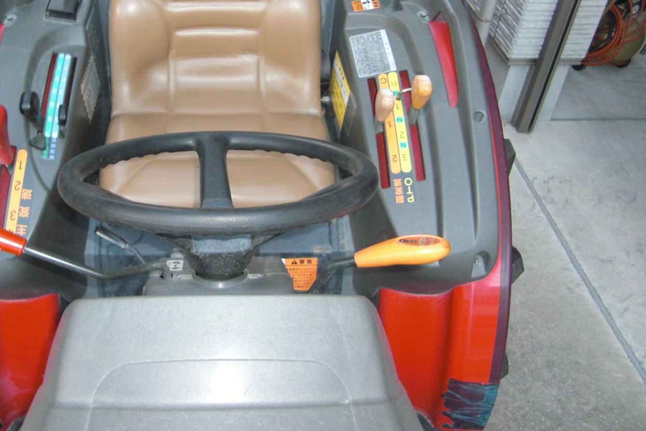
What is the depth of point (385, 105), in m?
1.215
